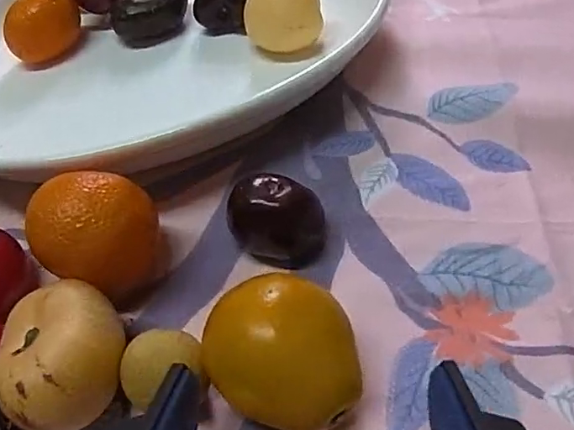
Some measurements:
[request] Would you need to subtract from the white plate at (118,109)'s x-coordinate to reach the centre's x?
[reply] no
[request] Someone directly behind the camera, looking where it looks, wants to face the white plate at (118,109). Should they turn right or left?
[reply] left
